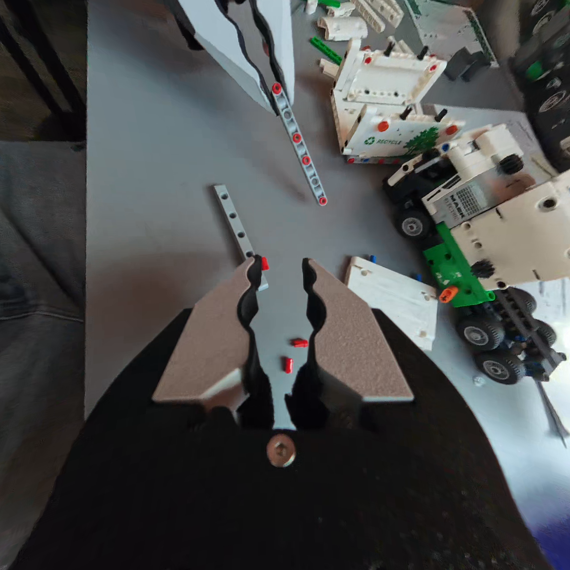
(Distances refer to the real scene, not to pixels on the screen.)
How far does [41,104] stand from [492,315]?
53.40 inches

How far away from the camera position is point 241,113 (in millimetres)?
208

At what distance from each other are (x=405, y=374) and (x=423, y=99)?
1.169 ft

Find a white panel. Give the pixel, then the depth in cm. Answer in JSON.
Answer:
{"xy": [392, 299], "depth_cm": 20.0}

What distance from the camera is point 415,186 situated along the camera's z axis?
19.7 centimetres

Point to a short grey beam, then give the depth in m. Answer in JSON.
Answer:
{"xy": [236, 228], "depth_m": 0.175}

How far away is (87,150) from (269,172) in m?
0.129

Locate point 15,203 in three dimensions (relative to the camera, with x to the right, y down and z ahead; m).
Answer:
(-0.293, -0.089, 0.260)

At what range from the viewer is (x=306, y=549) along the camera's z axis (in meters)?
0.038

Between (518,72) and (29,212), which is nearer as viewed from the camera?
(29,212)

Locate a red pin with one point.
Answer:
[264, 263]

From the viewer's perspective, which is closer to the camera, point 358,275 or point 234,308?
point 234,308

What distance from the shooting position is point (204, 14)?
0.142 m

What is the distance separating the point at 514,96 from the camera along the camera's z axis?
346mm

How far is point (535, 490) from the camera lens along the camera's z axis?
20.4 cm

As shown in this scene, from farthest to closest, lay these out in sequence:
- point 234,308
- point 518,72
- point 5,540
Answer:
point 518,72
point 5,540
point 234,308

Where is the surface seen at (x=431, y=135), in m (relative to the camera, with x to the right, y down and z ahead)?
(0.126, -0.130, 0.207)

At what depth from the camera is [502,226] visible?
15.7cm

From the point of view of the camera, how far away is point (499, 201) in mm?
162

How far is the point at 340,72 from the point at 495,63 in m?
0.331
